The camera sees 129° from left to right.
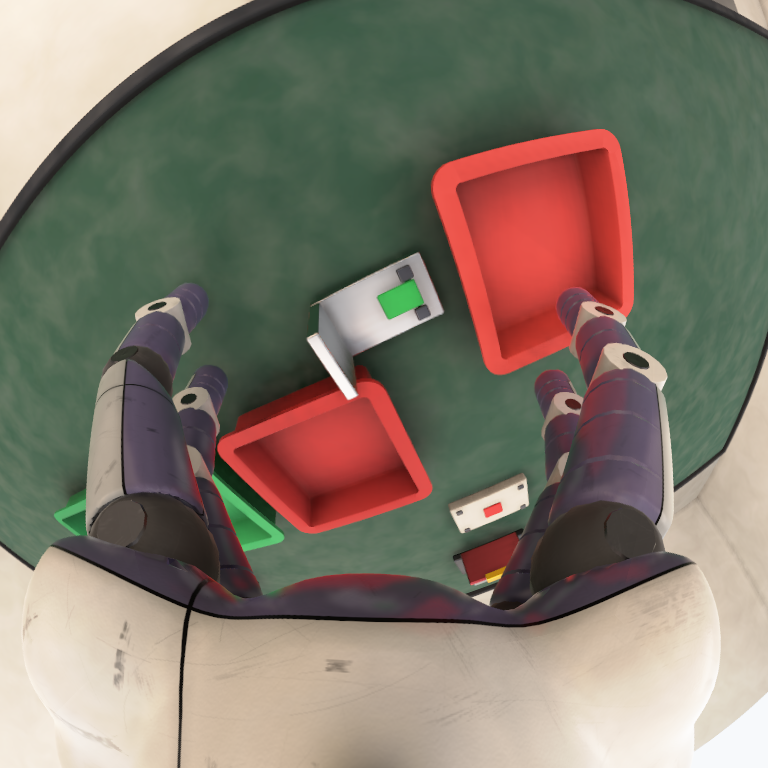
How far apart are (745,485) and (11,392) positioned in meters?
4.936

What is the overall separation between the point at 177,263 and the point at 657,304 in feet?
1.423

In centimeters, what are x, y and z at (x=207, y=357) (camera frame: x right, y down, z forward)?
(-13.5, -2.0, 23.8)

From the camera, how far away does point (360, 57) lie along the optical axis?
13.8 cm

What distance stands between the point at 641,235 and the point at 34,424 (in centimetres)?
64.6

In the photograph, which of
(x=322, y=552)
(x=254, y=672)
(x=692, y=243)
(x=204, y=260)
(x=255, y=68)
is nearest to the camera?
(x=254, y=672)

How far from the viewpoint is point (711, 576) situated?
7.548 feet

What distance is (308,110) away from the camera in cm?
15.5

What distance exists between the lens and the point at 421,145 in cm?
17.7

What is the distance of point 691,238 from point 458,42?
0.296 m

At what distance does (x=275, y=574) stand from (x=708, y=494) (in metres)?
5.126

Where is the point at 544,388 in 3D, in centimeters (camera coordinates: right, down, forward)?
(10.2, 0.3, 20.2)

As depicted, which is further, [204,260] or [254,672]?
[204,260]

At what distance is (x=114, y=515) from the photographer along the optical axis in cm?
4.9

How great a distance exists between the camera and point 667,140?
0.172 meters

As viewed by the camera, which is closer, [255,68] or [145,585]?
[145,585]

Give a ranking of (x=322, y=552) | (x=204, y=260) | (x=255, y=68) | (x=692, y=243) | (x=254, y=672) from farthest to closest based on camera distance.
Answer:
(x=322, y=552), (x=692, y=243), (x=204, y=260), (x=255, y=68), (x=254, y=672)

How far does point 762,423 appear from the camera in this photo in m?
1.818

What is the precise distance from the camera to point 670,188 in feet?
0.655

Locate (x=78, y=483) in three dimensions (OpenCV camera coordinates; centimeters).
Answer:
(-38.1, 12.4, 29.3)

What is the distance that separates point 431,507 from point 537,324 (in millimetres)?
251

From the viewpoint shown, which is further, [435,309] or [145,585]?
[435,309]

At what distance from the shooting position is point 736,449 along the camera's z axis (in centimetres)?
225.8
